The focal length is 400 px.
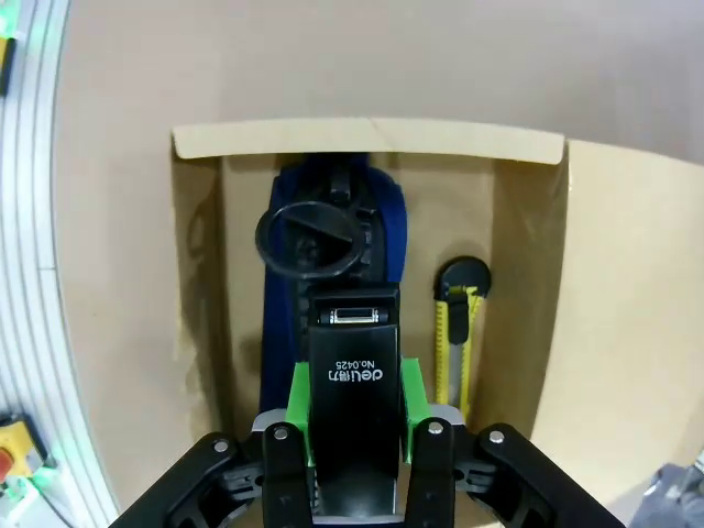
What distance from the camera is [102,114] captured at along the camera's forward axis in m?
0.220

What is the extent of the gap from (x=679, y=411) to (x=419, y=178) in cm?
25.2

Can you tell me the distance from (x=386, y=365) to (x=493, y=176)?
0.183m

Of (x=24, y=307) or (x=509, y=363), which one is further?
(x=24, y=307)

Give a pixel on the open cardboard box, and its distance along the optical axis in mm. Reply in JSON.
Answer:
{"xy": [369, 138], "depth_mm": 158}

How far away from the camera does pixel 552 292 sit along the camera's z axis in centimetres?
18.5

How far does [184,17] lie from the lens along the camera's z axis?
0.693ft

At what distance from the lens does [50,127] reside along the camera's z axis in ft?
1.097

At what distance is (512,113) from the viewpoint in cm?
24.1

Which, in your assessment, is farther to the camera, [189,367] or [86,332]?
[86,332]

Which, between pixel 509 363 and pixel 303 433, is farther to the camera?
pixel 509 363

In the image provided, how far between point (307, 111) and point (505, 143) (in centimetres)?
12.6

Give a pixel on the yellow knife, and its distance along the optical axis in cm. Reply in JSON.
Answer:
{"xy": [453, 336], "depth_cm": 26.0}

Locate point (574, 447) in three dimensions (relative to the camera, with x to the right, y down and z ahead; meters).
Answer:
(0.134, 0.106, 0.199)

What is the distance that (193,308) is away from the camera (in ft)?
0.610

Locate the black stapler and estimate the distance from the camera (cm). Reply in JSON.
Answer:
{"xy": [353, 351], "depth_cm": 11.4}

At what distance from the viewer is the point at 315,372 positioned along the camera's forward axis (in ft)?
0.371

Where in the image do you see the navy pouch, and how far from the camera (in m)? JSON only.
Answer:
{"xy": [392, 226], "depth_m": 0.170}

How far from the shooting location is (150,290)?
249 millimetres

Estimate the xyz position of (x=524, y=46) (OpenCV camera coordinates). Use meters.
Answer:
(0.119, -0.157, 0.230)

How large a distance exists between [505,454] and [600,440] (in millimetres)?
171
